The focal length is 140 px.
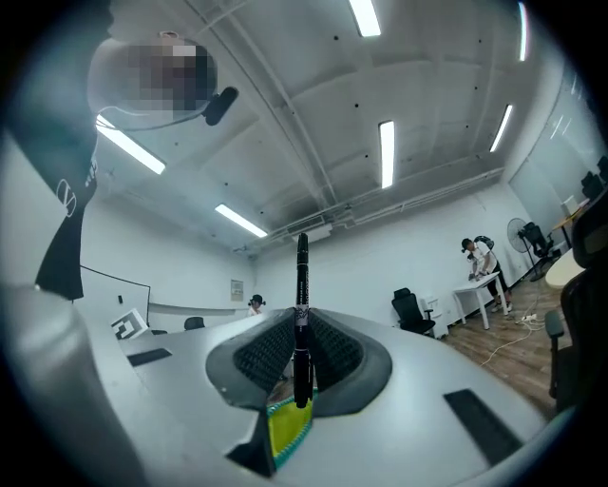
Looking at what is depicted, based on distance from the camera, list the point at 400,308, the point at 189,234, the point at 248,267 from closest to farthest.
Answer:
the point at 400,308 → the point at 189,234 → the point at 248,267

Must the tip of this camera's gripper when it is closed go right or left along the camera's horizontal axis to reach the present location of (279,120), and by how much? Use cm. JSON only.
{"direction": "left", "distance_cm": 31.6}

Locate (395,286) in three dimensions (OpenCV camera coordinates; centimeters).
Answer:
(196.5, 98.0, 266.9)

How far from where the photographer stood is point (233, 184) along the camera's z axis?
249.6cm

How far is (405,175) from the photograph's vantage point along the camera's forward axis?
3.148 meters

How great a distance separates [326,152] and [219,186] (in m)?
2.137

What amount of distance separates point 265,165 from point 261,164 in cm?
7.7

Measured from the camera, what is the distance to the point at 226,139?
1.772m

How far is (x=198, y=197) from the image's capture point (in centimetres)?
248.5

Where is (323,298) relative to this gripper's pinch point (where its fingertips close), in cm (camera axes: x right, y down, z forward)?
(48.8, 131.7, 315.8)

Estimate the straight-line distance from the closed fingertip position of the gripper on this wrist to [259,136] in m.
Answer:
2.531

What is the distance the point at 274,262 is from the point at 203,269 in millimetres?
1978

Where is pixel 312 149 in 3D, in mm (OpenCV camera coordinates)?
(145, -1499, 2135)

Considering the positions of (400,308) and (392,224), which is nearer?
(400,308)

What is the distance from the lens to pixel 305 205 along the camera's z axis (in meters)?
3.468

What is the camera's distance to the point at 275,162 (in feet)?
7.694

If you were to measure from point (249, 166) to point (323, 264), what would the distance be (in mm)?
2731

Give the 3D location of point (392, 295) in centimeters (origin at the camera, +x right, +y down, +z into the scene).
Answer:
(188.8, 115.2, 263.4)

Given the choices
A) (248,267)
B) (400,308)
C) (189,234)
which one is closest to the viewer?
(400,308)

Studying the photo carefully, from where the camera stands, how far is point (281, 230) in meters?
3.717

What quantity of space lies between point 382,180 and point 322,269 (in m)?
2.392

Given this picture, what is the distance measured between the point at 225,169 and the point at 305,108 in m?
1.657

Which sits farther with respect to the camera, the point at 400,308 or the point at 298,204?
the point at 298,204

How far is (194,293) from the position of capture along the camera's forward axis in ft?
8.181

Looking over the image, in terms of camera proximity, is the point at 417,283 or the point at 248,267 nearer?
the point at 417,283

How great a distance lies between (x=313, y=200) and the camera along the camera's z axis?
11.007 ft

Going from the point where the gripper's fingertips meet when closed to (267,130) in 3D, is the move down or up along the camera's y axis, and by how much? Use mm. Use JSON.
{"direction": "up", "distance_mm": 1732}
